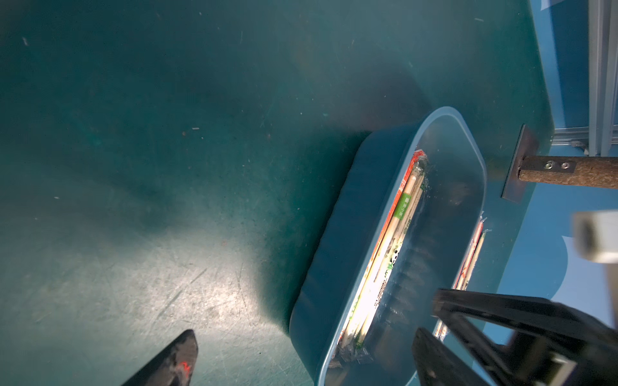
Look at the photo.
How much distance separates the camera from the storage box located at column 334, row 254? 0.170 m
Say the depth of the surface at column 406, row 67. 0.216 m
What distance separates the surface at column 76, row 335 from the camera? 0.120 m
